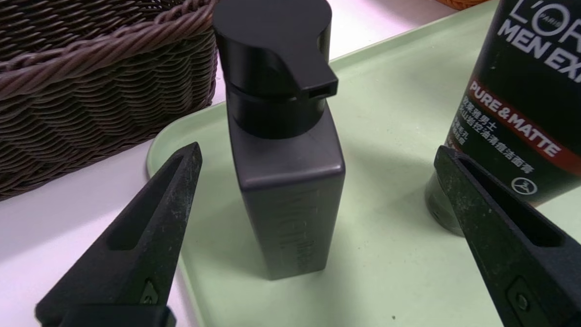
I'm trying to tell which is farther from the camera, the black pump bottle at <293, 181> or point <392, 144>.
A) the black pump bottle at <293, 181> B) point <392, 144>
B
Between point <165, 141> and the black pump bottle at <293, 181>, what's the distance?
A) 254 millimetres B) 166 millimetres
B
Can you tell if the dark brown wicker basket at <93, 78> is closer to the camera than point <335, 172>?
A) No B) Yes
A
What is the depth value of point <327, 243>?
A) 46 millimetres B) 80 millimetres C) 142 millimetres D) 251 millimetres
C
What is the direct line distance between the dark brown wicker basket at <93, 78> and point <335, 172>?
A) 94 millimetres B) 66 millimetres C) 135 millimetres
C
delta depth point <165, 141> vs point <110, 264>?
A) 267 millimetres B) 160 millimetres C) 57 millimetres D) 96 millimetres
B
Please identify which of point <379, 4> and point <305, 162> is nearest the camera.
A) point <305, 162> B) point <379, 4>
A
